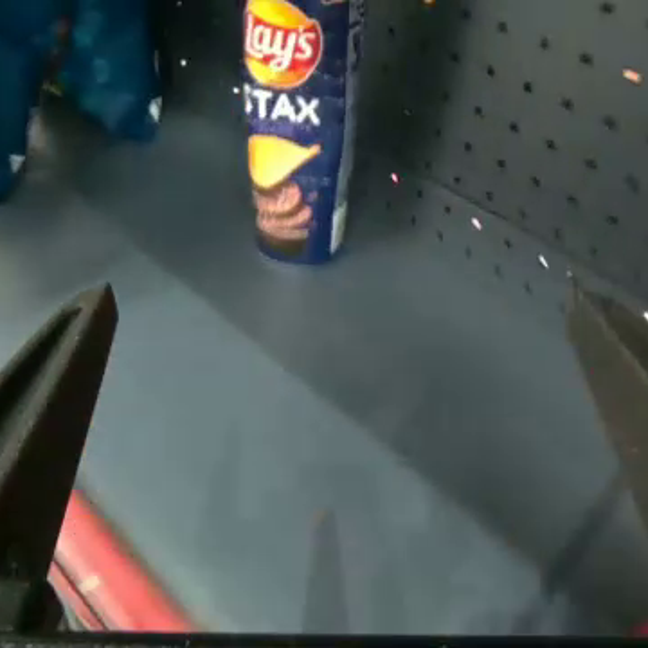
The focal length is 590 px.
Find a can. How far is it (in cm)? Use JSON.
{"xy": [303, 33], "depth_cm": 29.9}
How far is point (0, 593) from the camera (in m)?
0.06
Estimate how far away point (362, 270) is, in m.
0.42
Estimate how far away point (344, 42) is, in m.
0.31
